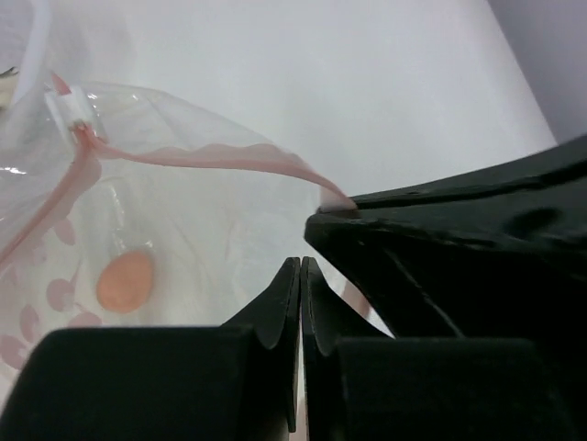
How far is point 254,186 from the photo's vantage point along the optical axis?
0.429m

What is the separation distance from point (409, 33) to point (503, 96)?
0.173m

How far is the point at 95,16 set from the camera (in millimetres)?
419

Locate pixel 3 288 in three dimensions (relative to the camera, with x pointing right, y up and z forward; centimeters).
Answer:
(-27.7, -6.4, 33.2)

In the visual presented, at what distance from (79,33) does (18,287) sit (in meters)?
0.290

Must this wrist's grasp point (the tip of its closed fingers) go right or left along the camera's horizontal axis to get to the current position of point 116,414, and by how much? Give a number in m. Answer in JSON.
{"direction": "left", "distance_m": 0.016}

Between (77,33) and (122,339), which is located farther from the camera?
(77,33)

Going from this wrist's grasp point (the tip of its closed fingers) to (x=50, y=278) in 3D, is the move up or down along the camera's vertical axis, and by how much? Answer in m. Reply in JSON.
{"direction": "down", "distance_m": 0.037}

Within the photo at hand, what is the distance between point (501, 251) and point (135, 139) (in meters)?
0.408

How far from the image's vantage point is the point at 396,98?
0.490 meters

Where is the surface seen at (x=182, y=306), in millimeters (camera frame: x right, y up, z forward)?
(-122, -89, 375)

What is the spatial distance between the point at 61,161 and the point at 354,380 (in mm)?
425

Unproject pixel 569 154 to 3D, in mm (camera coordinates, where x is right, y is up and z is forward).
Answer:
(61, 15, 80)

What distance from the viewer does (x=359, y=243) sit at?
0.111 m

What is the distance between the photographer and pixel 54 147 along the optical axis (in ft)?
1.189

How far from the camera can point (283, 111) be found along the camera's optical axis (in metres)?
0.448

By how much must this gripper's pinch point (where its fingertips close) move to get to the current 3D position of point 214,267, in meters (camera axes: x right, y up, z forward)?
(-0.094, -0.032, 0.247)

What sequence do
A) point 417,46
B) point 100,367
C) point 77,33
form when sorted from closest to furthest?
1. point 100,367
2. point 77,33
3. point 417,46

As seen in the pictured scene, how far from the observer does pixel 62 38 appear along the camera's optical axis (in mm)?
405

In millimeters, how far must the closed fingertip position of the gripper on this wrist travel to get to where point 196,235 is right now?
274

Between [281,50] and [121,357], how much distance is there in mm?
491

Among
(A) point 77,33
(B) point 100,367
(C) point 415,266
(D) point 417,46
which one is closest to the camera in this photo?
(B) point 100,367

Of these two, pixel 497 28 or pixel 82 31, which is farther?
pixel 497 28

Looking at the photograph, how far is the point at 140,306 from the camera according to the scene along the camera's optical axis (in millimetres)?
361

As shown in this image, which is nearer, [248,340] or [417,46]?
[248,340]

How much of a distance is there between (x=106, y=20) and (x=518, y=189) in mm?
496

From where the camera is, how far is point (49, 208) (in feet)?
1.165
